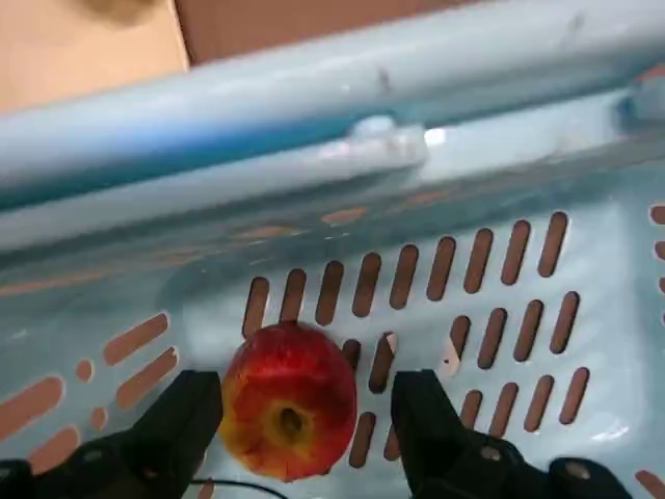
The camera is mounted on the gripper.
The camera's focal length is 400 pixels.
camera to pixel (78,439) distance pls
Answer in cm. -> That's 14.2 cm.
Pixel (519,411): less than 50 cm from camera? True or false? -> True
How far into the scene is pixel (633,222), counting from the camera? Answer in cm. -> Somewhere near 21.9 cm.
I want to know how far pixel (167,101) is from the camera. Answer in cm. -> Roughly 4.7 cm from the viewpoint.
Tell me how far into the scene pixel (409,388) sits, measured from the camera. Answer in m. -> Estimated at 0.122 m.
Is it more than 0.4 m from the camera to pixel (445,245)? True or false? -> False
